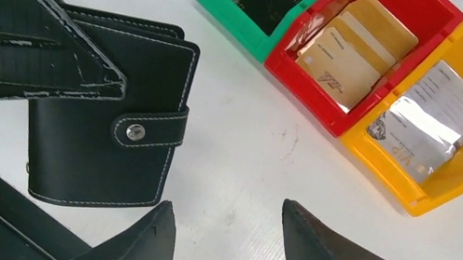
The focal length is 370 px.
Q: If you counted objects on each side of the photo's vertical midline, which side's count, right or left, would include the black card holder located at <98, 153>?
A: Left
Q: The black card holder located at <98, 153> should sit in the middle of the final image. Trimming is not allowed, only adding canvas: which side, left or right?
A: Left
